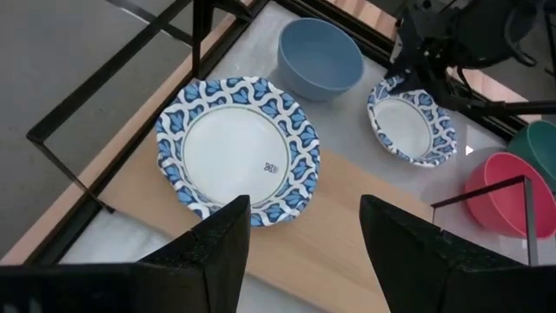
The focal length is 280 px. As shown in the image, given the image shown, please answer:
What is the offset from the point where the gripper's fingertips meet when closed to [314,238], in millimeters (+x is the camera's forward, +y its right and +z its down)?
(249, 33, 82)

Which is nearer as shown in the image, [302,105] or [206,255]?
[206,255]

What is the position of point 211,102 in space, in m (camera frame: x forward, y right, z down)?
(0.318, -0.078, -0.064)

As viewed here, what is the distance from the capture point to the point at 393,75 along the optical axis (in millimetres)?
481

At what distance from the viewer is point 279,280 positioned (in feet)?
1.055

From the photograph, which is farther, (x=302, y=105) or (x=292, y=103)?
(x=302, y=105)

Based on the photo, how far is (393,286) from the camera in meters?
0.081

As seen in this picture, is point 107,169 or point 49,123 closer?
point 49,123

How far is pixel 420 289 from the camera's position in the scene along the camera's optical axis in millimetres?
69

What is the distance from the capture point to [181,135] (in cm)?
29.7

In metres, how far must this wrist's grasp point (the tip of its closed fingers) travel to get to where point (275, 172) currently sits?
0.225

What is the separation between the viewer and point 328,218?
0.376 m

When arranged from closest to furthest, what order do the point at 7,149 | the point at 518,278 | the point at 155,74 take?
1. the point at 518,278
2. the point at 7,149
3. the point at 155,74

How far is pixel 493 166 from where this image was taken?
0.502m

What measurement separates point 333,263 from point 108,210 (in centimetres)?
27.9

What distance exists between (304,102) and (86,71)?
124.3 cm

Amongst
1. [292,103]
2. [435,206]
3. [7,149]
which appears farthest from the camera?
[7,149]

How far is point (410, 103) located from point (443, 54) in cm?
16.9

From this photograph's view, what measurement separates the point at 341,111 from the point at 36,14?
1.594 meters

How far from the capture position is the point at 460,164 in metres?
0.548

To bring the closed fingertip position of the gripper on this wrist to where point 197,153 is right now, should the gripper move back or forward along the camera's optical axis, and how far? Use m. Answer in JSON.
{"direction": "forward", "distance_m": 0.199}

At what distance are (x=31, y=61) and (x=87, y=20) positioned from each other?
13.05 inches

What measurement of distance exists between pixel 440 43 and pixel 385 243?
385 millimetres

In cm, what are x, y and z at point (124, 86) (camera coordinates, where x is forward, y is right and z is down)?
(129.2, -72.1, -33.6)

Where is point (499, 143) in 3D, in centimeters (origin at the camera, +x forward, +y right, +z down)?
(61.4, 48.3, -3.6)

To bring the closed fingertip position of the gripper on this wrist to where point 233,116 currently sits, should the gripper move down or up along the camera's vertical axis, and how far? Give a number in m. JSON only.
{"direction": "up", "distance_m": 0.071}

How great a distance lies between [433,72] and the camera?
1.332ft
